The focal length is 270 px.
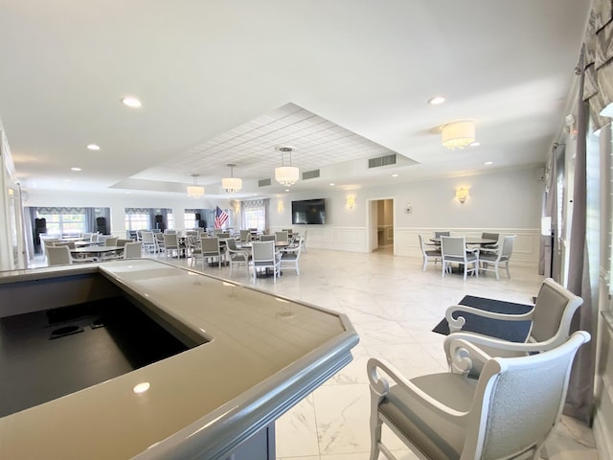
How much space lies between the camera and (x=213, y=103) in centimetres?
261

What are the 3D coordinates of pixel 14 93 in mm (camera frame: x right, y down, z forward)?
(-2541, -1189, 2326)

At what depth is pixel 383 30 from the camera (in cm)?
165

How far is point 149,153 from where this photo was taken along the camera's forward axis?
454cm

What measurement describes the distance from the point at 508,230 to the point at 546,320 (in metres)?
6.72

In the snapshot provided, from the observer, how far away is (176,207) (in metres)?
13.5

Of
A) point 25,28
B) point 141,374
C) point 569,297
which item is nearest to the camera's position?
point 141,374

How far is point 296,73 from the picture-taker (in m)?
2.09

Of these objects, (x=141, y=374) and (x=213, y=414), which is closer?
(x=213, y=414)

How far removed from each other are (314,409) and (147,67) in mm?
2746

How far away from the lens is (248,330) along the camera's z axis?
0.77 m

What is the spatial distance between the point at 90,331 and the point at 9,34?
182 cm

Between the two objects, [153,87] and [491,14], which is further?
[153,87]

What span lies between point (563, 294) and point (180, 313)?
176cm

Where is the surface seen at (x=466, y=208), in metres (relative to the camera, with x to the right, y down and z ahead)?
(4.45, -0.60, 7.41)

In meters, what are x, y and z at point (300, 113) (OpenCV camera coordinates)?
(-0.08, -1.54, 3.52)

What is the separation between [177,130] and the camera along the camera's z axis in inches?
134

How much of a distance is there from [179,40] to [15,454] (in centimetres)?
206

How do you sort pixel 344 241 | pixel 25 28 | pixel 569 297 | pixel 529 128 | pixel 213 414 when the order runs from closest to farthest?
pixel 213 414 → pixel 569 297 → pixel 25 28 → pixel 529 128 → pixel 344 241

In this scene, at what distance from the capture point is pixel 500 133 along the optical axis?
3.80 m

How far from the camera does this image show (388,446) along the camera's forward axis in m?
1.55

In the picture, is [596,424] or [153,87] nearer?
[596,424]

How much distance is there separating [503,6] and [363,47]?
782 mm
